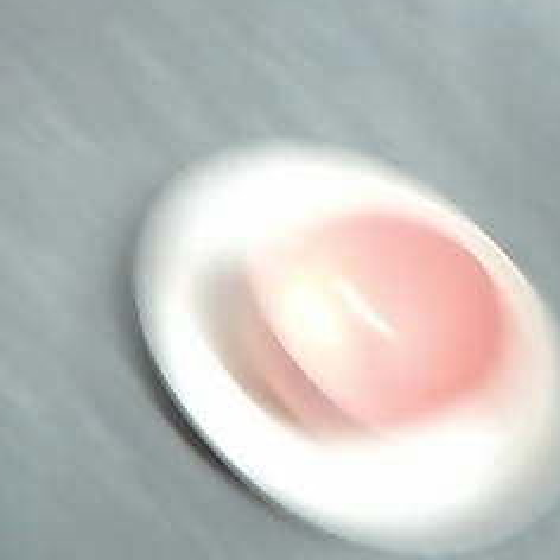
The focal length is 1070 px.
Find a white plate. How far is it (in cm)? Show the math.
Location: (456, 480)
Edge pixels: (183, 175), (529, 521)
Apparent size = √((529 − 183)² + (521 − 175)²) = 489 px
Real size ≈ 23.2 cm
Distance = focal length × real size ÷ apparent size = 1070 × 23.2 ÷ 489 = 50.8 cm
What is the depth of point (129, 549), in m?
0.42
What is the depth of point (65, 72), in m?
0.53
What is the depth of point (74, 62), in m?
0.54
